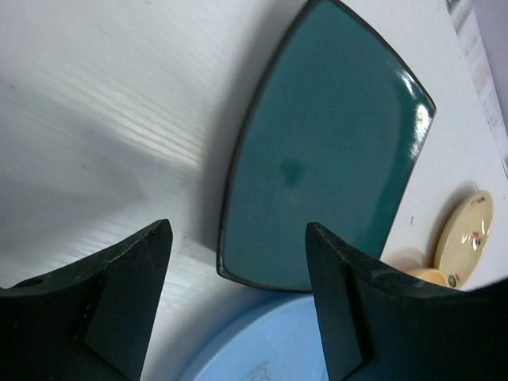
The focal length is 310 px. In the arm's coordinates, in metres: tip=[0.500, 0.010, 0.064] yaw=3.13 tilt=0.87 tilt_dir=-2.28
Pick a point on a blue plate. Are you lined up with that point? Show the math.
Blue plate: at (272, 343)
Where the gripper would land if lowered straight down: (195, 207)
Error right in the image ≈ 0.060 m
Error up in the image ≈ -0.123 m
Image right, in the arm's axes = (cos(yaw), sin(yaw)) = (cos(3.13), sin(3.13)) = (-1.000, 0.012)
Image up, in the arm's axes = (-sin(yaw), cos(yaw)) = (-0.012, -1.000)
Move = error right * image right + error up * image up = 0.060 * (-1.000, 0.012) + (-0.123) * (-0.012, -1.000) = (-0.059, 0.124) m
Target = tip + move = (0.500, 0.010) + (-0.059, 0.124) = (0.441, 0.134) m
Distance to move = sqrt((-0.059)^2 + 0.124^2) = 0.137 m
Lined up (within 0.02 m)? 0.137 >= 0.02, so no
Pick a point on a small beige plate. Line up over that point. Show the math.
Small beige plate: at (466, 230)
Where the gripper would land if lowered straight down: (195, 207)
Error right in the image ≈ 0.423 m
Error up in the image ≈ -0.111 m
Image right, in the arm's axes = (cos(yaw), sin(yaw)) = (cos(3.13), sin(3.13)) = (-1.000, 0.012)
Image up, in the arm's axes = (-sin(yaw), cos(yaw)) = (-0.012, -1.000)
Move = error right * image right + error up * image up = 0.423 * (-1.000, 0.012) + (-0.111) * (-0.012, -1.000) = (-0.422, 0.116) m
Target = tip + move = (0.500, 0.010) + (-0.422, 0.116) = (0.078, 0.126) m
Distance to move = sqrt((-0.422)^2 + 0.116^2) = 0.438 m
Already lined up (within 0.02 m)? 0.438 >= 0.02, so no
